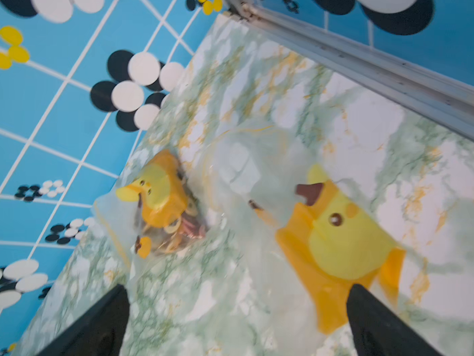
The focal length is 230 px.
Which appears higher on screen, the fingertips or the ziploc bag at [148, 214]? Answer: the ziploc bag at [148, 214]
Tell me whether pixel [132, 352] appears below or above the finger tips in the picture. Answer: below
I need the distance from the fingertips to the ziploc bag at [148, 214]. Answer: 260 millimetres
